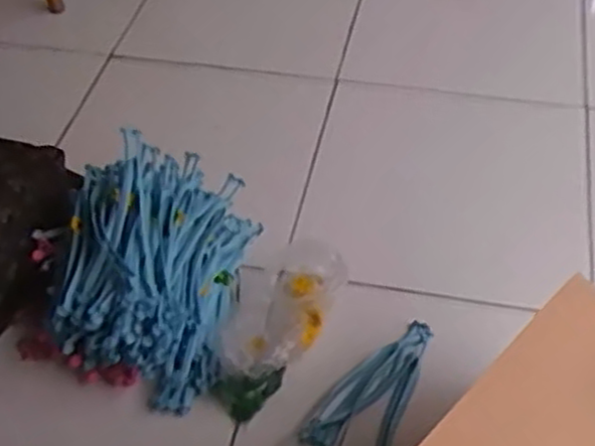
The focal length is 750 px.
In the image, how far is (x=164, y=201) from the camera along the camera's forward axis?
85.2cm

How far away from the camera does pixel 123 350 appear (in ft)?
2.63

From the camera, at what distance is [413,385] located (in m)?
0.87

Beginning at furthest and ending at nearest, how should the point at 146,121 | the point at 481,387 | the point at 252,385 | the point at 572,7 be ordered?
1. the point at 572,7
2. the point at 146,121
3. the point at 252,385
4. the point at 481,387

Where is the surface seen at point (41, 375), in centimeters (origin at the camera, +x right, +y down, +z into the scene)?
(-29.8, 17.8, 88.9)

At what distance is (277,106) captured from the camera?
1193mm

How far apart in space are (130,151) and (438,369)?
0.43 metres

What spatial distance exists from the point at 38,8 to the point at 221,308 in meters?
0.76

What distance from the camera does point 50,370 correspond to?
35.11 inches

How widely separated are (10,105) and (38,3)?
0.19 m

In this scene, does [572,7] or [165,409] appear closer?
[165,409]

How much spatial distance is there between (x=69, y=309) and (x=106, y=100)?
46.5 centimetres

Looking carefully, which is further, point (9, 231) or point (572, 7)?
point (572, 7)

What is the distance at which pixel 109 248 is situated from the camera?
0.81 metres

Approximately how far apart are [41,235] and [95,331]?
16.2cm

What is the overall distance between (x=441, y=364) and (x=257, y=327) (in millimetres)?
222

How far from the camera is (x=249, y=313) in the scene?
901mm

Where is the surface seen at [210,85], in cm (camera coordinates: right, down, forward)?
(-13.6, -21.7, 119.0)

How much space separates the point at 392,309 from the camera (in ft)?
3.00

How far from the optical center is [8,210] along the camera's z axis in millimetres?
867

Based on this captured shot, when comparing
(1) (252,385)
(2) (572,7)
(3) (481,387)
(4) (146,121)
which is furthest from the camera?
(2) (572,7)

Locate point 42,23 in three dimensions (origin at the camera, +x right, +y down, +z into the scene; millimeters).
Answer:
(-453, -355, 1356)

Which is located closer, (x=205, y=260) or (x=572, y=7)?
(x=205, y=260)
